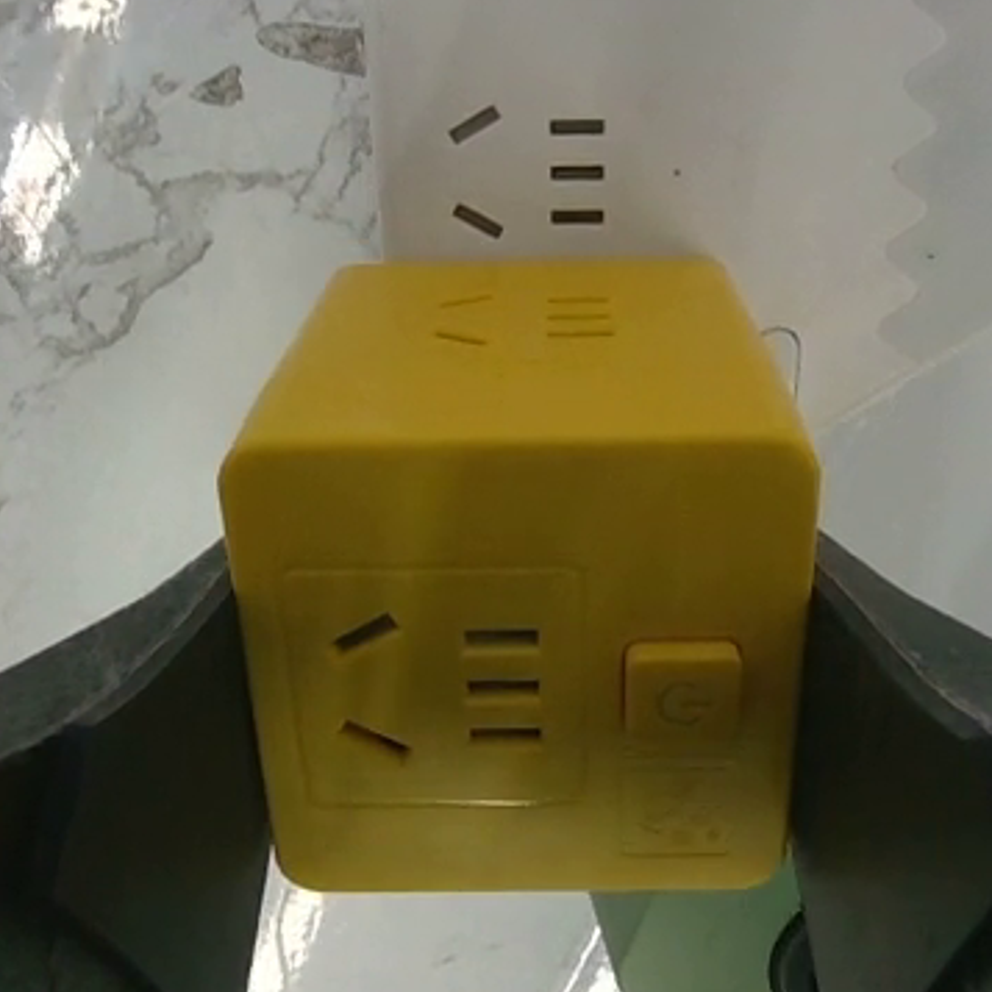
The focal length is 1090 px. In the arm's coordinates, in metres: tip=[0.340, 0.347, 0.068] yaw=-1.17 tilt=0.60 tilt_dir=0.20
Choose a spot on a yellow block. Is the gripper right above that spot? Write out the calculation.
Yellow block: at (521, 487)
Going straight down, the gripper lands at: (528, 531)
Offset right in the image ≈ -0.006 m
Offset up in the image ≈ 0.022 m
Image right, in the arm's axes = (cos(yaw), sin(yaw)) = (cos(-1.17), sin(-1.17)) = (0.390, -0.921)
Image up, in the arm's axes = (-sin(yaw), cos(yaw)) = (0.921, 0.390)
Move = offset right × image right + offset up × image up = -0.006 × (0.390, -0.921) + 0.022 × (0.921, 0.390) = (0.018, 0.014) m
New position = tip + move = (0.340, 0.347) + (0.018, 0.014) = (0.358, 0.361) m
Distance to move = √(0.018² + 0.014²) = 0.023 m
Lined up (within 0.02 m)? 0.023 ≥ 0.02, so no
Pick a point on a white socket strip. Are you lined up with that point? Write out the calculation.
White socket strip: at (673, 23)
Going straight down, the gripper lands at: (528, 531)
Offset right in the image ≈ 0.023 m
Offset up in the image ≈ 0.067 m
Image right, in the arm's axes = (cos(yaw), sin(yaw)) = (cos(-1.17), sin(-1.17)) = (0.390, -0.921)
Image up, in the arm's axes = (-sin(yaw), cos(yaw)) = (0.921, 0.390)
Move = offset right × image right + offset up × image up = 0.023 × (0.390, -0.921) + 0.067 × (0.921, 0.390) = (0.071, 0.005) m
New position = tip + move = (0.340, 0.347) + (0.071, 0.005) = (0.411, 0.352) m
Distance to move = √(0.071² + 0.005²) = 0.071 m
Lined up (within 0.02 m)? 0.071 ≥ 0.02, so no
